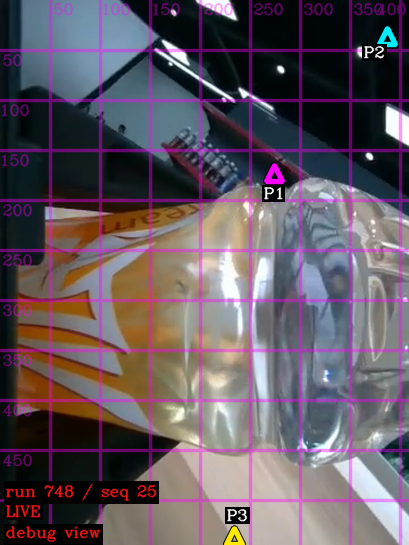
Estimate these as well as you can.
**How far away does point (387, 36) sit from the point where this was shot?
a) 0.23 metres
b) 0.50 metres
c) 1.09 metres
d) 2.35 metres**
d

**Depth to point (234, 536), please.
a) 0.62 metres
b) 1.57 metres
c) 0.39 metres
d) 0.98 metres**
c

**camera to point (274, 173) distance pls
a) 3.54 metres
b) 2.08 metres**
b

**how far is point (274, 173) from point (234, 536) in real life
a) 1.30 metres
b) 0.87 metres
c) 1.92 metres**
c

